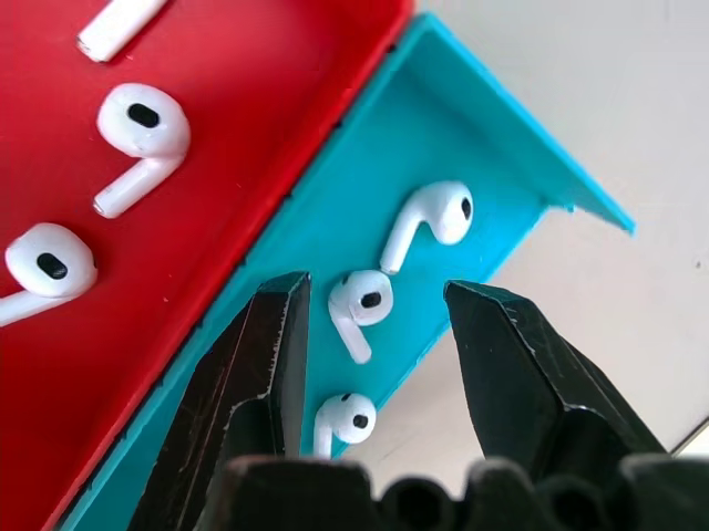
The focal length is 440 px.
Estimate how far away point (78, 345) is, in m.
0.114
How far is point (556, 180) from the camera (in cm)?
10.6
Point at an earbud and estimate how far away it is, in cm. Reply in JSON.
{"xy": [144, 122], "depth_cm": 8.8}
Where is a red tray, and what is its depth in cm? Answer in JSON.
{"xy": [264, 74], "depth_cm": 9.9}
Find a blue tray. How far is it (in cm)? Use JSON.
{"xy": [434, 118], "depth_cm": 11.2}
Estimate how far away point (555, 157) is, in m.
0.090
